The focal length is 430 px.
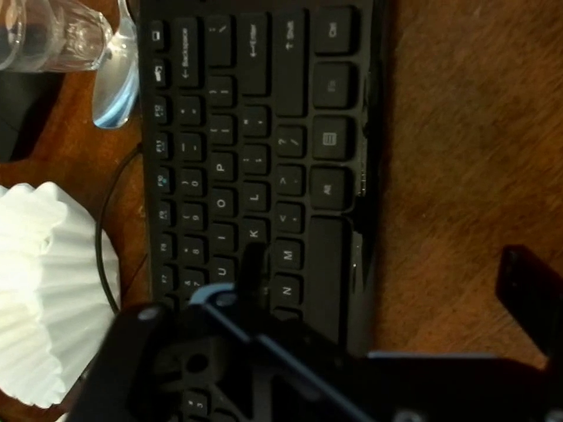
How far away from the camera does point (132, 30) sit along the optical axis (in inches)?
9.81

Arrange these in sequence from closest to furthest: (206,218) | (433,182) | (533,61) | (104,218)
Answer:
(533,61), (433,182), (206,218), (104,218)

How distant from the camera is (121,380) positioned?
0.285ft

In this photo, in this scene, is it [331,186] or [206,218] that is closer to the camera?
[331,186]

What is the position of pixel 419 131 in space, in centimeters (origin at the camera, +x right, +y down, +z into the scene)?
(6.4, -3.7, 19.7)

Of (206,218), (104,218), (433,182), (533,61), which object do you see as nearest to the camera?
(533,61)

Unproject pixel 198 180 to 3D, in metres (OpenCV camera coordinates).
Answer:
(-0.043, -0.016, 0.224)

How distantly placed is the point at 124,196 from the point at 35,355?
0.367 feet

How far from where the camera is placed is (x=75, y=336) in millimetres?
278

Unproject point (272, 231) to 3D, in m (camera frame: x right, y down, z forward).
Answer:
(-0.004, 0.010, 0.211)

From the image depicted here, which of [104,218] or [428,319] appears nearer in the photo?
[428,319]

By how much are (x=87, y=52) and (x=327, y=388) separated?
0.239m

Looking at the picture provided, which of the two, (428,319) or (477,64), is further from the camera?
(428,319)

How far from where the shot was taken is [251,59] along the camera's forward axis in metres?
0.199

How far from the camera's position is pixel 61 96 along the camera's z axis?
0.976 ft

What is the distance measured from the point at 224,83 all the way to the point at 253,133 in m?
0.028

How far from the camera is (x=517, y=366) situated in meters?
0.092

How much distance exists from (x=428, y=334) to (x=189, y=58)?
0.182 metres

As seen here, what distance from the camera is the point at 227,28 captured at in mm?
201

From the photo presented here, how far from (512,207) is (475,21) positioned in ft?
0.265

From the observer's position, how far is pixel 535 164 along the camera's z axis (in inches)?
6.87

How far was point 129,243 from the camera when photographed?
0.290m

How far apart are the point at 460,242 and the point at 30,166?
0.980 feet
